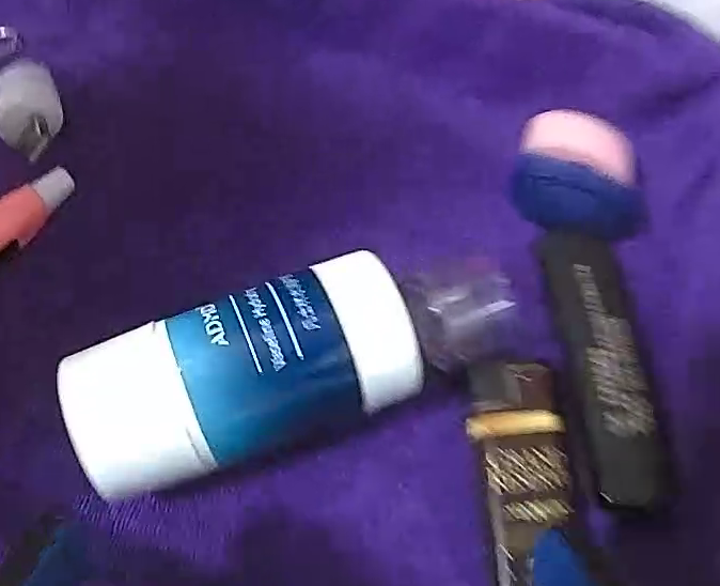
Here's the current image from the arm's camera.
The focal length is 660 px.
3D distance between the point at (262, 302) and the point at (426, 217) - 7.0 cm
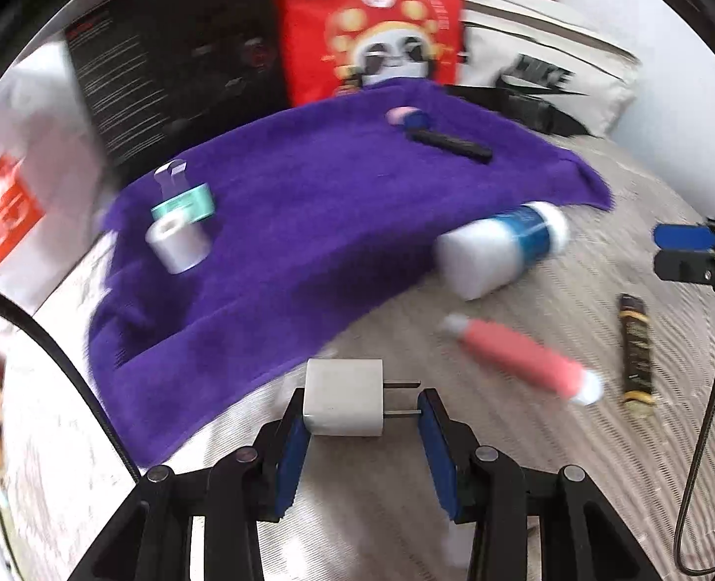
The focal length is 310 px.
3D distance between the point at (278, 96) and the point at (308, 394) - 30.9 cm
